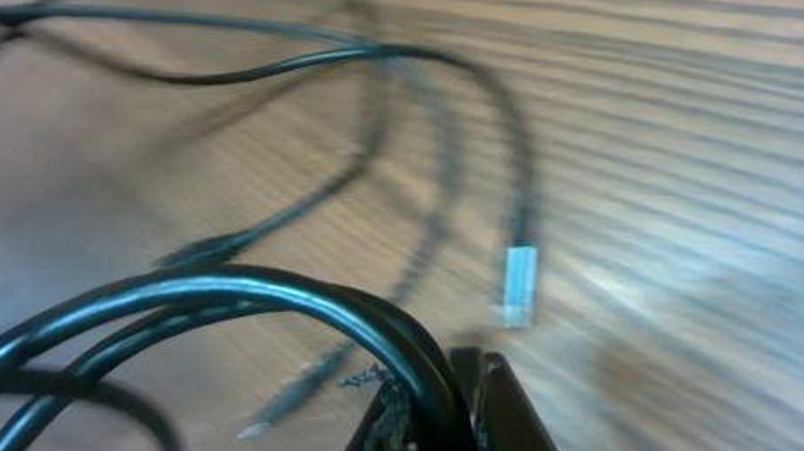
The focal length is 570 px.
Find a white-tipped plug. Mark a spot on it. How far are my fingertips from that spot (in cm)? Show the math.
Where the fingertips would meet: at (468, 379), depth ≈ 9.5 cm
White-tipped plug: at (519, 288), depth ≈ 20.3 cm
Ahead = object depth - fingertip depth = 20.3 - 9.5 = 10.8 cm
Right of the fingertips ≈ 1.8 cm
Down from the fingertips ≈ 0.7 cm
Straight-line distance = √(ahead² + right² + down²) = √(10.8² + 1.8² + 0.7²) = 11.0 cm
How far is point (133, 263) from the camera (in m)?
0.276
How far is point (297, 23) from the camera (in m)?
0.284
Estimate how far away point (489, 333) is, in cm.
20.2
